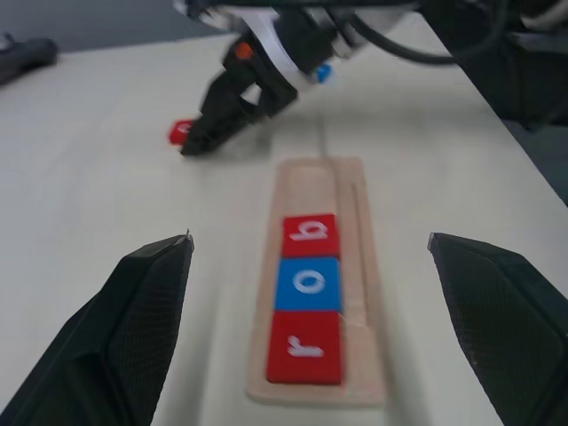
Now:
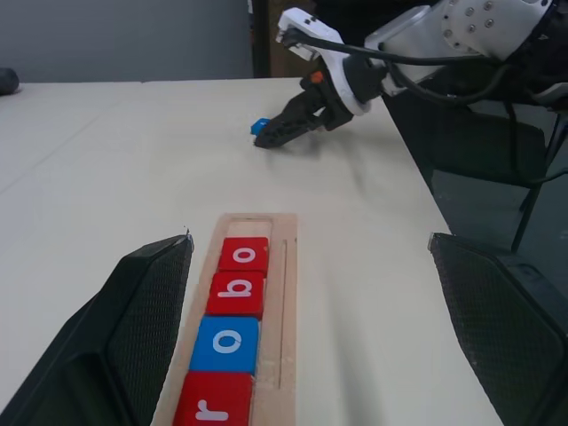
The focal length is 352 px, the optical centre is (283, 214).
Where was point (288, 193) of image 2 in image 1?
[347, 138]
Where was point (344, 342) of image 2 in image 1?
[429, 280]
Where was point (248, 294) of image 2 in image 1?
[324, 236]
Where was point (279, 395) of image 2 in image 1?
[369, 332]
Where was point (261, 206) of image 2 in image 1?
[320, 152]
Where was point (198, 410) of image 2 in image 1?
[290, 346]
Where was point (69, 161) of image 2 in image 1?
[121, 122]
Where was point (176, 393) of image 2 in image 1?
[264, 332]
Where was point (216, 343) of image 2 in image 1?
[298, 284]
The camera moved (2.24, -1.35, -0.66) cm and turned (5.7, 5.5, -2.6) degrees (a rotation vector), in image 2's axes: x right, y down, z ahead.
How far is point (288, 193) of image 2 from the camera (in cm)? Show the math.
Same point in image 1: (347, 138)
Lens distortion: small
With the camera's turn undone = (347, 138) rotated by (-5.7, -5.5, 2.6) degrees = (314, 177)
Disparity in x = 314 − 288 = 26 px
Pixels from centre = 314 − 283 = 31 px
Depth = (focal length × move right − pixels from centre × move ahead) ÷ disparity = (352 × 2.24 − 31 × (-0.66)) ÷ 26 = (788.48 − (-20.46)) ÷ 26 = 808.94 ÷ 26 = 31.1 cm
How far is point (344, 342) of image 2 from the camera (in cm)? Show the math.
Same point in image 1: (429, 280)
Lens distortion: small
With the camera's turn undone = (429, 280) rotated by (-5.7, -5.5, 2.6) degrees = (390, 320)
Disparity in x = 390 − 344 = 46 px
Pixels from centre = 390 − 283 = 107 px
Depth = (focal length × move right − pixels from centre × move ahead) ÷ disparity = (352 × 2.24 − 107 × (-0.66)) ÷ 46 = (788.48 − (-70.62)) ÷ 46 = 859.1 ÷ 46 = 18.7 cm
